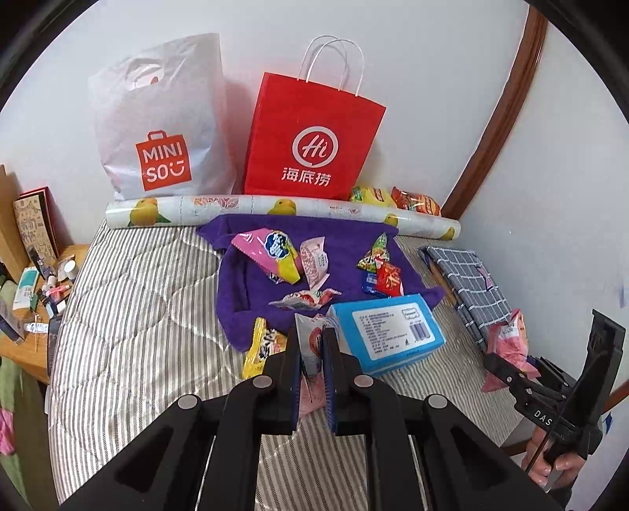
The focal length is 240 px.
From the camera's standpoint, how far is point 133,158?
285 millimetres

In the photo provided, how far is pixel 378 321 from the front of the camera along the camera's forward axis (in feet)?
0.928

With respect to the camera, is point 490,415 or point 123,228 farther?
point 123,228

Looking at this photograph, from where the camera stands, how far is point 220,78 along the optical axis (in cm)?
26.9

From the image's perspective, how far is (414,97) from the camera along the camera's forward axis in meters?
0.441

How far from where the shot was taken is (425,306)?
12.95 inches

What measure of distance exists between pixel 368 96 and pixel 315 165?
0.233m

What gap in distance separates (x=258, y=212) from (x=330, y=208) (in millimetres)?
140

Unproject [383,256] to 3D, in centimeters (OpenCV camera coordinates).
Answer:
(12.9, -3.0, 41.4)

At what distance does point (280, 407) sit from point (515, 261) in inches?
31.26

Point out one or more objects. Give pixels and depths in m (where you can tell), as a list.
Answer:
- bed (130, 315): 0.249 m
- purple towel (244, 283): 0.329 m
- flat pink sachet (311, 342)

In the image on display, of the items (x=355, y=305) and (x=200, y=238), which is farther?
(x=200, y=238)

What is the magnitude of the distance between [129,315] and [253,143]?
1.093 ft

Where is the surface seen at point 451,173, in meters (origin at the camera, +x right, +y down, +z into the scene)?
(0.474, -0.336, 0.656)

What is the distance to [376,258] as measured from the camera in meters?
0.409

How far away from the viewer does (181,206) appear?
0.349 m

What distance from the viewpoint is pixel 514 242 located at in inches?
21.19

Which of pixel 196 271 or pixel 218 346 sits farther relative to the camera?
pixel 196 271
